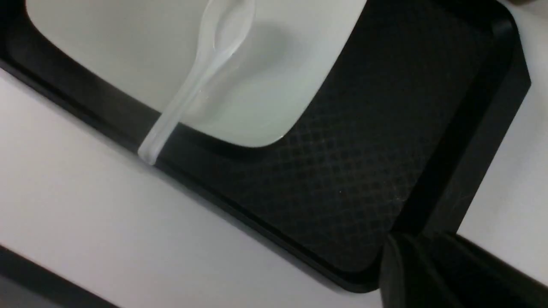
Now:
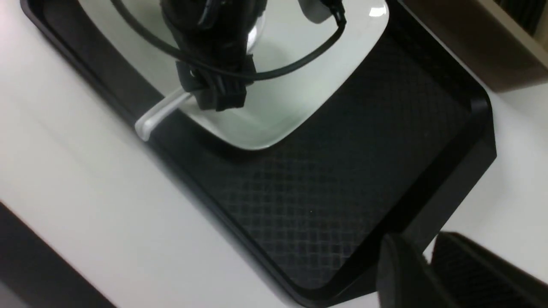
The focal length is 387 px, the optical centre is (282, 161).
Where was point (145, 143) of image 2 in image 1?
[153, 166]
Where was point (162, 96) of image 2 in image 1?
[158, 113]
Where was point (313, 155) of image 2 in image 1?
[330, 132]
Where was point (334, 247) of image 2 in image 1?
[373, 223]
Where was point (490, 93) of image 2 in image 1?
[513, 9]
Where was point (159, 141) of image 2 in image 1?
[167, 161]
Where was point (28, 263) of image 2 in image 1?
out of view
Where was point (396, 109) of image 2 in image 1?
[409, 55]
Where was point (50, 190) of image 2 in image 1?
[74, 238]
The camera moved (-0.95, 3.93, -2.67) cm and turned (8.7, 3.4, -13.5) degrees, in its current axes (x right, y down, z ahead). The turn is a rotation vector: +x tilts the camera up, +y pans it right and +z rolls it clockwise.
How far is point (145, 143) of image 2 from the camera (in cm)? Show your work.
Same point in image 1: (153, 166)
Lens distortion: small
Corrected for the turn = (153, 166) rotated by (-8.7, -3.4, 13.5) degrees = (121, 191)
Shift in y = 191 - 143 = 48 px
Pixels from centre = 191 - 161 = 30 px
Depth = (focal length * move down - pixels from centre * move ahead) / shift = (387 * 3.93 - 30 * (-2.67)) / 48 = (1520.91 - (-80.1)) / 48 = 1601.01 / 48 = 33.4 cm
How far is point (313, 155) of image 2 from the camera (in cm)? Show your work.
Same point in image 1: (330, 132)
Lens distortion: small
Corrected for the turn = (330, 132) rotated by (-8.7, -3.4, 13.5) degrees = (306, 200)
Shift in y = 200 - 155 = 45 px
Pixels from centre = 200 - 161 = 39 px
Depth = (focal length * move down - pixels from centre * move ahead) / shift = (387 * 3.93 - 39 * (-2.67)) / 45 = (1520.91 - (-104.13)) / 45 = 1625.04 / 45 = 36.1 cm
